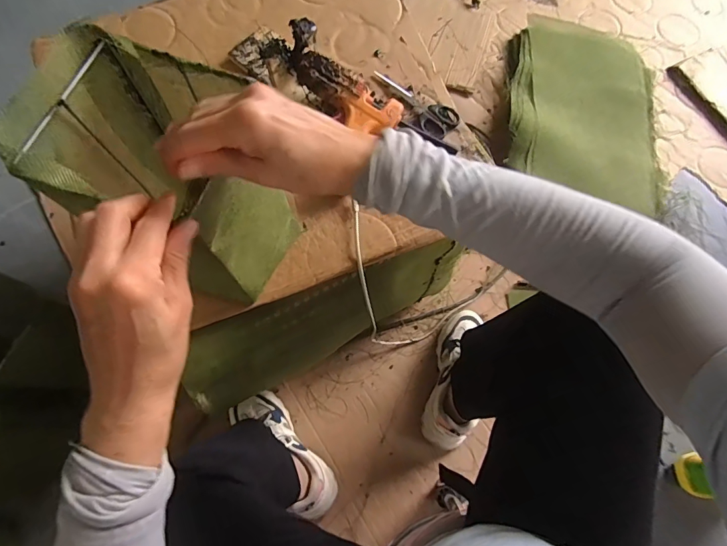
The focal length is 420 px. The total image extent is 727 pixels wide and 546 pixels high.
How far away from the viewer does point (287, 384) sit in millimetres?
816

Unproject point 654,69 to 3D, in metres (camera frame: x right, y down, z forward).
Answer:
(0.787, -0.551, 1.107)

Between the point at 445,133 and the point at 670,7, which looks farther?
the point at 670,7

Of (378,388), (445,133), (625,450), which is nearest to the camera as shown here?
(625,450)

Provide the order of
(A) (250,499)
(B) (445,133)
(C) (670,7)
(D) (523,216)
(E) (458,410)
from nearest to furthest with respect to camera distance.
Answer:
(D) (523,216) < (A) (250,499) < (B) (445,133) < (E) (458,410) < (C) (670,7)

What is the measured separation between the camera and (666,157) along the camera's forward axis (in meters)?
1.016

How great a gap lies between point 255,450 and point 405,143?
56.0cm

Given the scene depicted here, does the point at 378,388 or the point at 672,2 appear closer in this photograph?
the point at 378,388

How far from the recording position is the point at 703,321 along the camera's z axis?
23.9 cm

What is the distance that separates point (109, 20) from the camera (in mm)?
670

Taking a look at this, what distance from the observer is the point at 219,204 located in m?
0.333

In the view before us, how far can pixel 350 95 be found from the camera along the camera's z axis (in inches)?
22.50

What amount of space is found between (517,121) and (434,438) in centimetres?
71.7

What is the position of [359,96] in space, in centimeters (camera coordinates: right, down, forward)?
(-0.5, -24.5, 57.2)

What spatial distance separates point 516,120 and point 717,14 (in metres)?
0.791

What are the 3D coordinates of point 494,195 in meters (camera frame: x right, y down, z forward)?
(0.087, -0.051, 0.272)

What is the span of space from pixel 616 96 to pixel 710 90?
336 millimetres

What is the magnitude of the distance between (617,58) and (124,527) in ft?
4.323

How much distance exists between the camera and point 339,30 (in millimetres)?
675

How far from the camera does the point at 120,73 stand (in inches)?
14.85

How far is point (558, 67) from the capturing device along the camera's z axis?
1.027 m

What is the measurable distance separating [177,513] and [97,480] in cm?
16.3

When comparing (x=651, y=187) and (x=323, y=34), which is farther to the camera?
(x=651, y=187)
